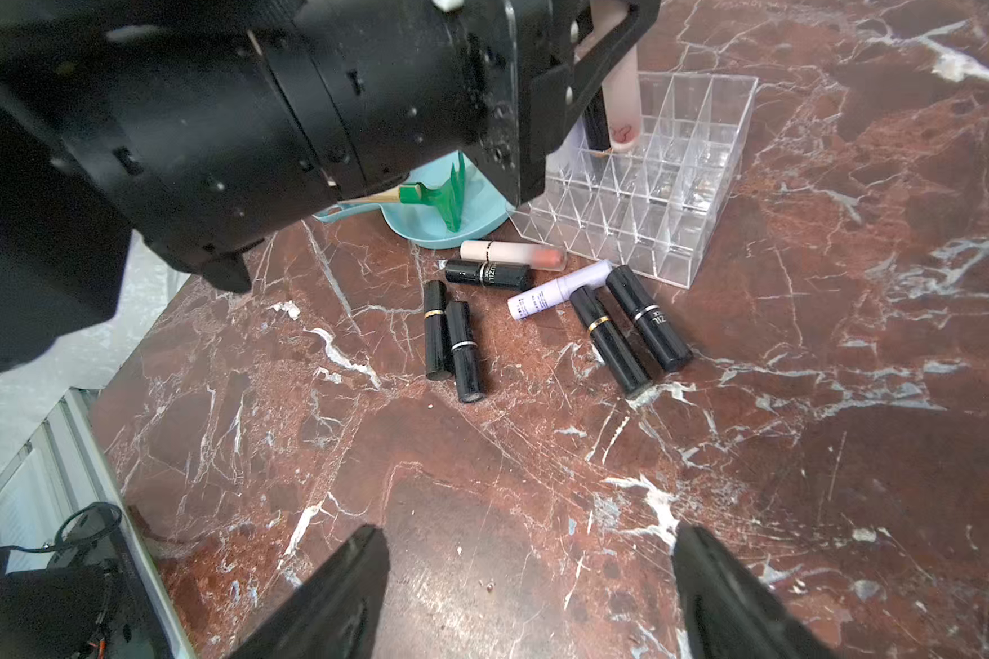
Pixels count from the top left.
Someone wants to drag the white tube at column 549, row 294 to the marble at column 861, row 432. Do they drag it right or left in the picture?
right
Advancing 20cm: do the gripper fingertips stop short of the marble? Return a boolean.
false
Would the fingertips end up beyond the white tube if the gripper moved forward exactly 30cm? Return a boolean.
true
